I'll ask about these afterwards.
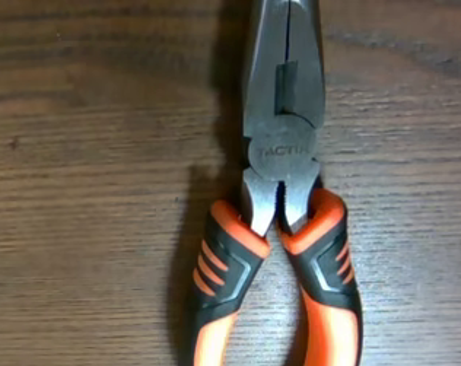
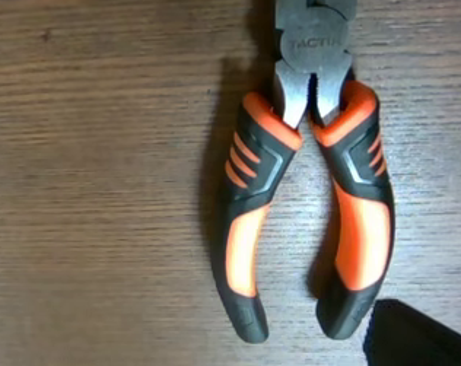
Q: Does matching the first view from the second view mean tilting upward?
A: Yes.
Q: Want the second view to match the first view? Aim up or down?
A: Up.
